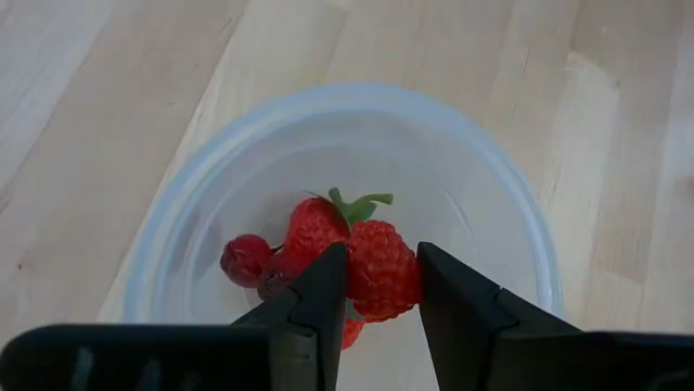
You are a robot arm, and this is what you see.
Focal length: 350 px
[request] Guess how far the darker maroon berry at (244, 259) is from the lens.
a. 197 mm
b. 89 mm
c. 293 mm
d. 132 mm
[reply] d
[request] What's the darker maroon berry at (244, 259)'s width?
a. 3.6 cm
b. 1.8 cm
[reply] b
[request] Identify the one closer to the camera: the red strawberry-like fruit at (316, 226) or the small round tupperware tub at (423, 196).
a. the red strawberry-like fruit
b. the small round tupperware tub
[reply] a
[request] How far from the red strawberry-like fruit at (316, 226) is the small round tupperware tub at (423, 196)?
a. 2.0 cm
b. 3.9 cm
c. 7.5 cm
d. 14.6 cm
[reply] c
